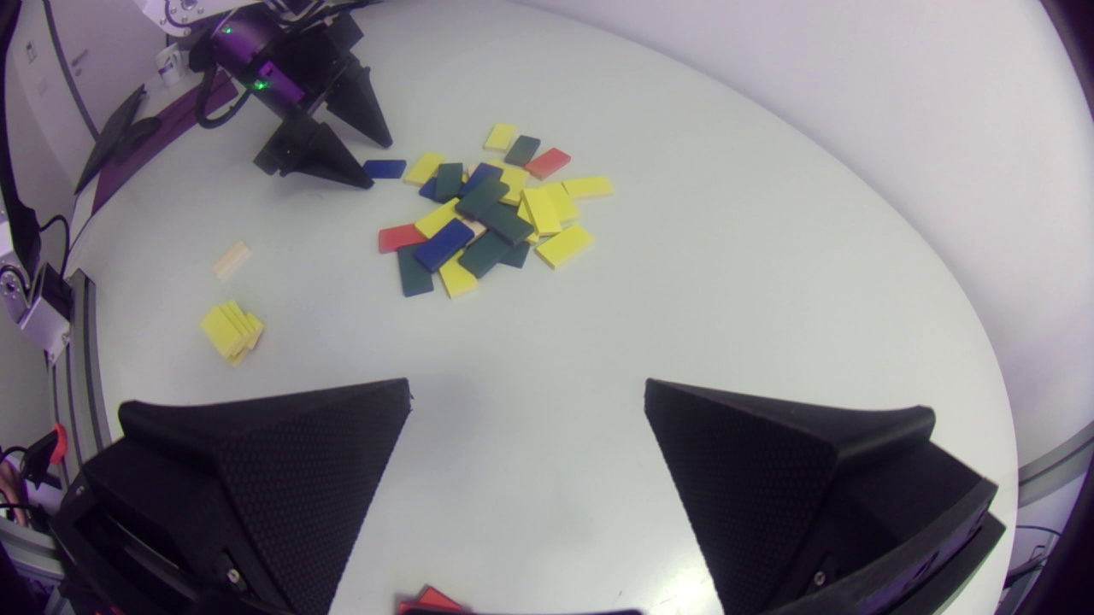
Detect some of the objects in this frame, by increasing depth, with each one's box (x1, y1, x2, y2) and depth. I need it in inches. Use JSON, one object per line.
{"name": "dark green block", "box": [397, 244, 433, 297], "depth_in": 10.5}
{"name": "yellow block", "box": [438, 249, 478, 298], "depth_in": 10.5}
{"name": "blue block", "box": [414, 220, 474, 272], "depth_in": 10.6}
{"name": "dark green block", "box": [458, 231, 512, 278], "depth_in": 10.7}
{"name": "dark green block", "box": [479, 207, 534, 246], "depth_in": 11.0}
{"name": "dark green block", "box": [500, 241, 532, 268], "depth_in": 11.1}
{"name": "red block", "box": [379, 224, 426, 254], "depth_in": 11.2}
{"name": "yellow block", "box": [536, 224, 593, 269], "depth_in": 11.2}
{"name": "dark green block", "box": [456, 179, 509, 220], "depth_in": 11.2}
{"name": "yellow block", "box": [414, 198, 458, 237], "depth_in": 11.3}
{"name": "yellow block", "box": [523, 188, 562, 236], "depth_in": 11.7}
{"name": "yellow block", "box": [540, 182, 579, 224], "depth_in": 12.1}
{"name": "blue block", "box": [459, 163, 503, 196], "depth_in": 12.3}
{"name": "dark green block", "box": [434, 162, 463, 202], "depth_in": 12.4}
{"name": "yellow block", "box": [562, 176, 614, 198], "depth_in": 12.9}
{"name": "blue block", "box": [363, 160, 407, 179], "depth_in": 13.0}
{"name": "yellow block", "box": [403, 152, 444, 185], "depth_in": 13.1}
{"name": "red block", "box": [525, 148, 571, 180], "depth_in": 13.3}
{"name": "yellow block", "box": [484, 123, 515, 151], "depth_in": 14.1}

